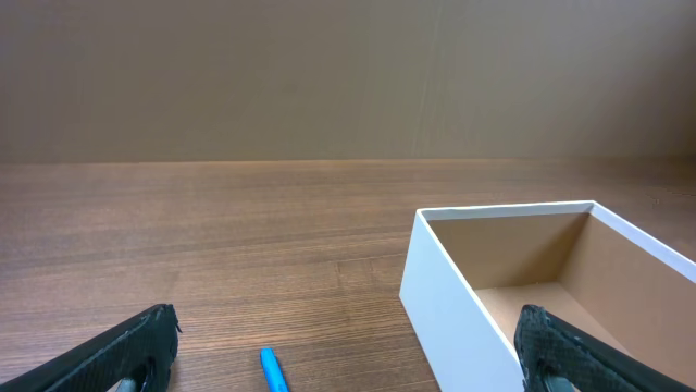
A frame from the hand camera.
Q1. Where along the depth axis is the surface at x=65, y=338, counting from the camera (cm)? Round it. Format: JSON
A1. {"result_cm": 28}

Q2. Farther one, the surface at x=247, y=19 or the surface at x=493, y=38? Format: JSON
A2. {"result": "surface at x=493, y=38"}

Q3. How much farther from the camera is the surface at x=336, y=63 than the surface at x=545, y=209 (cm)? Round it. Format: JSON
A3. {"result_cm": 22}

Q4. What is the depth value of the surface at x=226, y=28 (cm)? Round it. Format: JSON
A4. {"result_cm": 50}

Q5. Guess how far the surface at x=306, y=357 is from the lens. (Unit: cm) Round it. Format: JSON
A5. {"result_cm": 28}

Q6. Estimate the true distance between the surface at x=247, y=19 and the surface at x=336, y=63. (Unit: cm) Round it. Format: JSON
A6. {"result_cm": 14}

